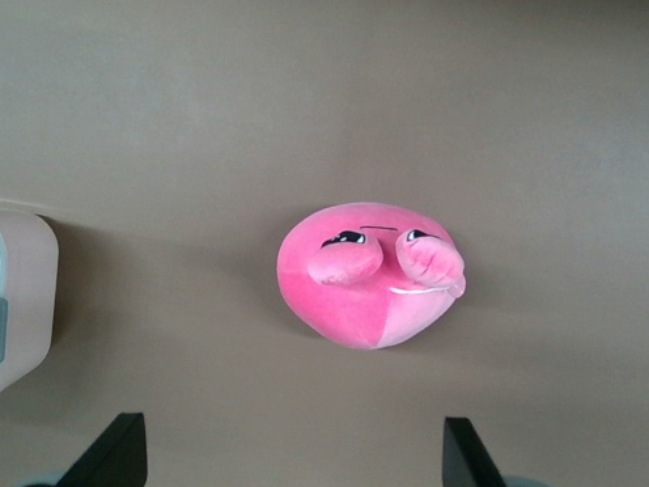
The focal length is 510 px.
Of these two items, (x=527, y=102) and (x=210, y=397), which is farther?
(x=210, y=397)

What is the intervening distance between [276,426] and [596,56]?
560mm

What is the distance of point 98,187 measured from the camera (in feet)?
1.97

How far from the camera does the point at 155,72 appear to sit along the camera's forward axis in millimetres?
582

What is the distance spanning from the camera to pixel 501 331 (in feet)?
1.92

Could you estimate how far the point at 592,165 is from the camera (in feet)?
1.83

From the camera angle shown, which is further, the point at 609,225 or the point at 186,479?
the point at 186,479

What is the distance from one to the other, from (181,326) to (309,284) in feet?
0.74

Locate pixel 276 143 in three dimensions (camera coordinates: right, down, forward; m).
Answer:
(-0.055, -0.114, 0.581)

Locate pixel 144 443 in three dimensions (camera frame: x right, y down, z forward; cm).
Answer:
(-7.1, 7.9, 19.9)

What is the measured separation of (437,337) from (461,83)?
0.29 metres

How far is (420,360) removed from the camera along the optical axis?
0.59m

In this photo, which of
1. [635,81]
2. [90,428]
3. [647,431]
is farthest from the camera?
[90,428]

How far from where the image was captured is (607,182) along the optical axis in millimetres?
560

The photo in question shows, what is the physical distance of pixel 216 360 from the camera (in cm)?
61.0

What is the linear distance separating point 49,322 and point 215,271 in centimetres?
20.4

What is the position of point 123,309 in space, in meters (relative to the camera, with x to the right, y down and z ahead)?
(-0.242, 0.080, 0.612)

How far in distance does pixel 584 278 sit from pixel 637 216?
9.0 cm

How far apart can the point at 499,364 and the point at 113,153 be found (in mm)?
515

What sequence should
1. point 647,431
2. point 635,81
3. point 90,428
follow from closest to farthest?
point 635,81 < point 647,431 < point 90,428

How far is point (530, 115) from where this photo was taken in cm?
55.9

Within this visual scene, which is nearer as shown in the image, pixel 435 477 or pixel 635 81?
pixel 635 81

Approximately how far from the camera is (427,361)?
0.59 m
